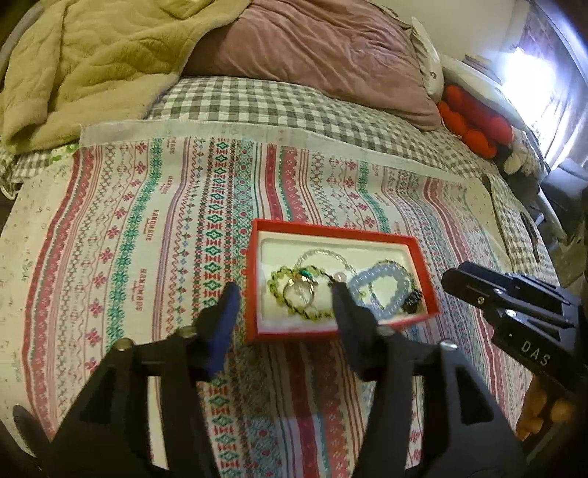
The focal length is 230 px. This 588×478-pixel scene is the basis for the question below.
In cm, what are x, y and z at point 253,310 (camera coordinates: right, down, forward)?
(-2.0, 5.1, 14.2)

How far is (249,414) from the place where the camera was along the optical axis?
136 millimetres

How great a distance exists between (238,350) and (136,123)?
308 mm

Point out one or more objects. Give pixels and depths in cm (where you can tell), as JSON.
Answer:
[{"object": "pale blue bead bracelet", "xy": [382, 276]}, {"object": "clear bead strand", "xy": [323, 252]}, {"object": "red jewelry box", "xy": [254, 283], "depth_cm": 15.4}, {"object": "yellow-green bead bracelet", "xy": [281, 292]}]

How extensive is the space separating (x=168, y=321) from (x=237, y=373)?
0.235 feet

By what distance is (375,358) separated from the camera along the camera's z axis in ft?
0.210

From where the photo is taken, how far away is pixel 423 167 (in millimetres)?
387

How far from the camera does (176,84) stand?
34.5 cm

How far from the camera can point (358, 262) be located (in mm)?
209

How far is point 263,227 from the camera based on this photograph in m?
0.189

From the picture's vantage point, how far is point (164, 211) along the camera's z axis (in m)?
0.220

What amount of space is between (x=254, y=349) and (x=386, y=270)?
14.6cm

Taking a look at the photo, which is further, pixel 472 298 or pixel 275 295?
pixel 275 295

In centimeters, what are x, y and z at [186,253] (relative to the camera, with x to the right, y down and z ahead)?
(-9.5, 2.0, 20.4)

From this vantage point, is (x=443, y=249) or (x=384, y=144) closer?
(x=443, y=249)

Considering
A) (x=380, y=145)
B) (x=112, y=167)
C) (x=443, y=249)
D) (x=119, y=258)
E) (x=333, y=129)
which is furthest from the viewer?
(x=380, y=145)

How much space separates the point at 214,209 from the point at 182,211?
0.117ft

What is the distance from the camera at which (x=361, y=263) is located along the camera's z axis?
21.0 cm
